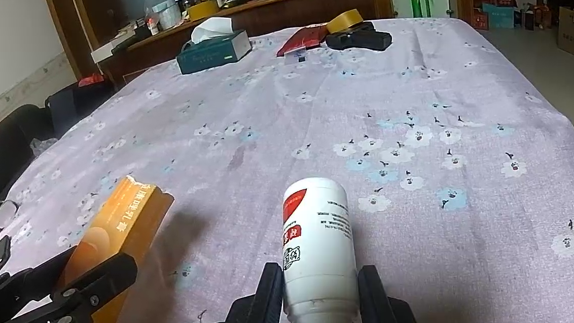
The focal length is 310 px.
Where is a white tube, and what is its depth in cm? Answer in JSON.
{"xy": [321, 302], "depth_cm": 10.4}
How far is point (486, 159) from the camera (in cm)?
21.6
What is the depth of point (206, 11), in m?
0.85
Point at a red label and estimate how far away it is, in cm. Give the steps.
Pixel: (293, 201)
Edge pixels: (283, 214), (301, 189)
Apparent size = √((301 - 283)² + (214 - 189)²) = 31 px
Real size ≈ 1.4 cm
Depth = focal length × real size / apparent size = 310 × 1.4 / 31 = 14.0 cm
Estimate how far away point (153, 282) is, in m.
0.19
